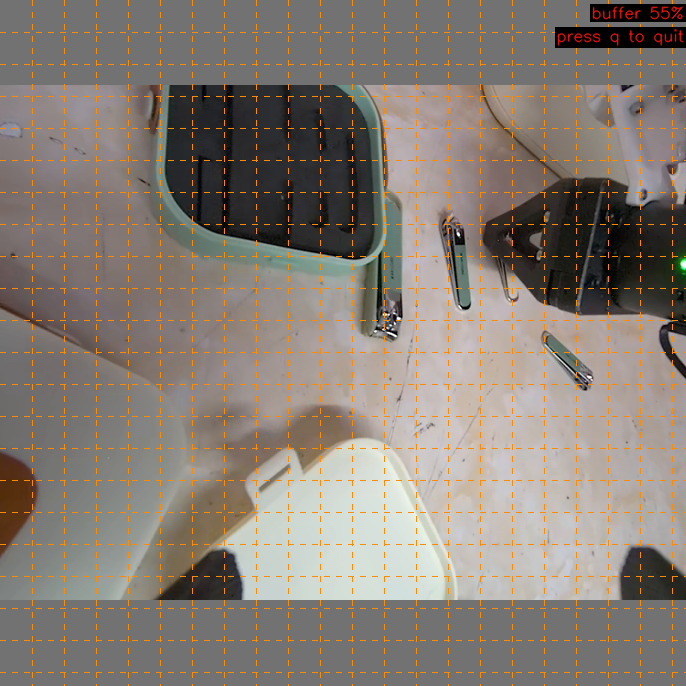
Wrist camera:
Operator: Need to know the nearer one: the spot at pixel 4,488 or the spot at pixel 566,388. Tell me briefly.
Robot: I'd say the spot at pixel 4,488.
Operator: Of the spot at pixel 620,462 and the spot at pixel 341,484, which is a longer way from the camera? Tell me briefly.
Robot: the spot at pixel 620,462
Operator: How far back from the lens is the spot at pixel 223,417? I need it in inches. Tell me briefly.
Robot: I'd estimate 7.7 in.
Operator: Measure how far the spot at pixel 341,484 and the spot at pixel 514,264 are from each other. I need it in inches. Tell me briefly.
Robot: Just about 6.5 in.
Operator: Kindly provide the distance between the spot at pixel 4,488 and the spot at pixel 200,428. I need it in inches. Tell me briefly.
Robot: roughly 2.4 in
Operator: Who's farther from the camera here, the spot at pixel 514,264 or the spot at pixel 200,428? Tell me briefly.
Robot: The spot at pixel 514,264 is deeper.
